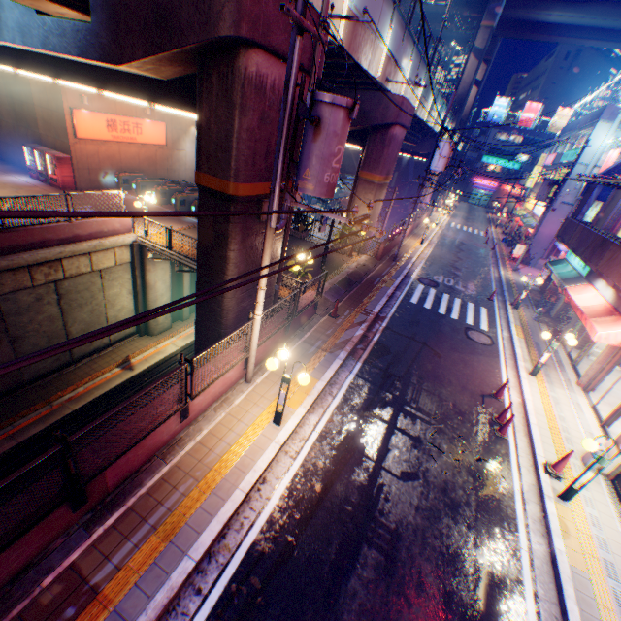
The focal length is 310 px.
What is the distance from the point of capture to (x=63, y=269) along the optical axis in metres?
13.7

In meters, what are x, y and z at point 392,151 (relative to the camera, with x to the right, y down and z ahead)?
(5.12, -9.91, 19.39)

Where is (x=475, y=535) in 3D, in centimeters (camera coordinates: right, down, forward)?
(366, 497, 687)

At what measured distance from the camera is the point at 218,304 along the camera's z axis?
995cm

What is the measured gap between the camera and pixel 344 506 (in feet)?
22.4

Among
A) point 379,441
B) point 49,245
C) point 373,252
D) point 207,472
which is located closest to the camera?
point 207,472

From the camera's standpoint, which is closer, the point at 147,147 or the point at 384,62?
the point at 384,62

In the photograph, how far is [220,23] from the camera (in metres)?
6.10

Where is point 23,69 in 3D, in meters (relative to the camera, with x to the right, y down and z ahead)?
(-10.27, -8.63, 11.12)

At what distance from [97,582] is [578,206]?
942 inches

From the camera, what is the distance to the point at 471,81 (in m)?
40.1

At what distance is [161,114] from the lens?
2334 cm

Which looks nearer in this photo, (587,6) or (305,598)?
(305,598)

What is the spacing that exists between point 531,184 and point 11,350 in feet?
166

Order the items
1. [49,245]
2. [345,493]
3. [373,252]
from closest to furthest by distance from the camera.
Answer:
[345,493] → [49,245] → [373,252]

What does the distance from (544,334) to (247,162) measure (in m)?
12.1

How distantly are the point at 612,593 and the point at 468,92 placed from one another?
50956mm

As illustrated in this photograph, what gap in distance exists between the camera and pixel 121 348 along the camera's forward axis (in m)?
17.7

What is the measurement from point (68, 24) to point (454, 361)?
15896 mm

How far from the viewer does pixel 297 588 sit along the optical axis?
5.44 m

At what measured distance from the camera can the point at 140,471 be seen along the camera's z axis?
6328mm

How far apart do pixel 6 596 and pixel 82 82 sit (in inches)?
519
